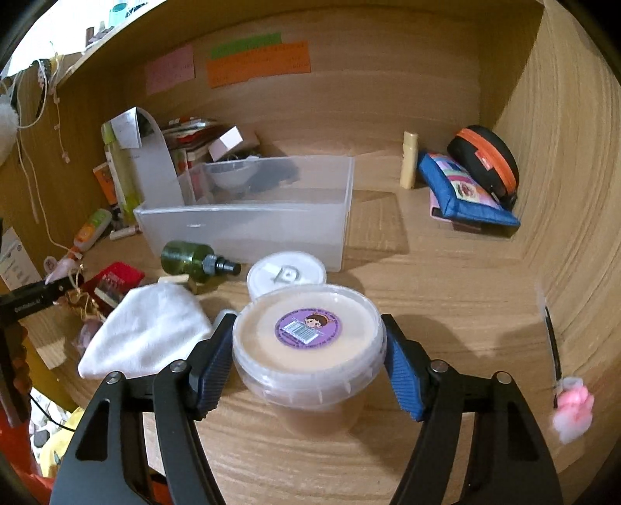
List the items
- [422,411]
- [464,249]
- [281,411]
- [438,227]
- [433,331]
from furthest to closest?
1. [438,227]
2. [464,249]
3. [433,331]
4. [281,411]
5. [422,411]

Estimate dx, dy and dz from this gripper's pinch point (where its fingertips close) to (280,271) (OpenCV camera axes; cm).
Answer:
(-2.3, -2.6, 7.0)

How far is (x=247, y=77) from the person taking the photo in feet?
1.144

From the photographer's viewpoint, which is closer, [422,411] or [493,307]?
[422,411]

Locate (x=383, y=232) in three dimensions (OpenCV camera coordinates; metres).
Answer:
(0.098, -0.034, 0.292)

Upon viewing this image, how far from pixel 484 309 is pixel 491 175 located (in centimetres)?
17.7

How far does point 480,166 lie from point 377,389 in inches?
11.72

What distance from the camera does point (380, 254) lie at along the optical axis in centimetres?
26.1

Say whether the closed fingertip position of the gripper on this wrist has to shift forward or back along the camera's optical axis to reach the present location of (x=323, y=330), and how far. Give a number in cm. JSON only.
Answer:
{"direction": "back", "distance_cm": 2.7}

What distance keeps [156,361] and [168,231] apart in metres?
0.174

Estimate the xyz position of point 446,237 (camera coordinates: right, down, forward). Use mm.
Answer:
(184, -29, 277)

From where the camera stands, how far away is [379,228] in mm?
300

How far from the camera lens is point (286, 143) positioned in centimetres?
42.6

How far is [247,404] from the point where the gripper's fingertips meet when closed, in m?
0.081

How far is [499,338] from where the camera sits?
0.158 meters

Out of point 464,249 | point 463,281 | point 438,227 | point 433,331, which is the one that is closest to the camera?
point 433,331

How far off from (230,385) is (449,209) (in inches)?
11.55

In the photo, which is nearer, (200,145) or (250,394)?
(250,394)

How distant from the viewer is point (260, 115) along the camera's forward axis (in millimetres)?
397

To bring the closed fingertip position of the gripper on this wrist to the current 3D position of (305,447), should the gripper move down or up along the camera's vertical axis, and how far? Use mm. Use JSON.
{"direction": "down", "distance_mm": 84}

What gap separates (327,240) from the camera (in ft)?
0.715

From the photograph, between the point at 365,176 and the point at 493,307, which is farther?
the point at 365,176

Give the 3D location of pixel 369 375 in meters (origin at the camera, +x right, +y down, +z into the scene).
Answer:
(0.026, 0.047, 0.087)

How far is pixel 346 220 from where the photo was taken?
202mm

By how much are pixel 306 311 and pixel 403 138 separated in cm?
40.1

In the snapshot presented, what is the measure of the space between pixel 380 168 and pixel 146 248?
1.424ft

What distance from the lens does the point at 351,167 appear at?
27.5cm
